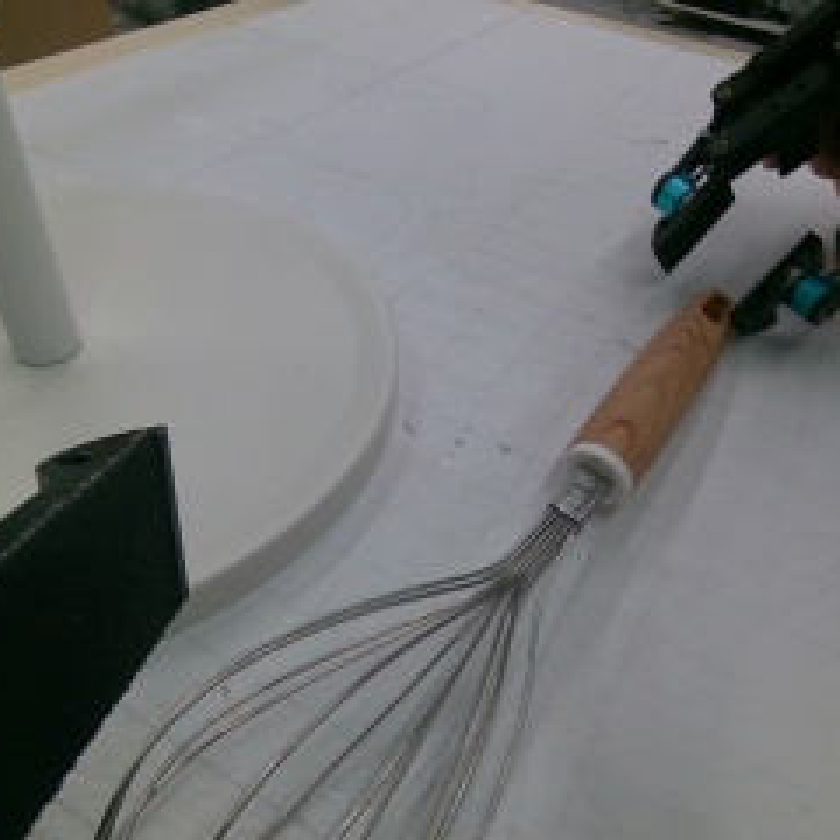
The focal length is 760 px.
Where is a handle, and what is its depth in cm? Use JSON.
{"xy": [635, 418], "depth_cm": 21.9}
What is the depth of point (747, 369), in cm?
27.9
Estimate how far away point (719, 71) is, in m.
0.544
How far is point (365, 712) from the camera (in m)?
0.166
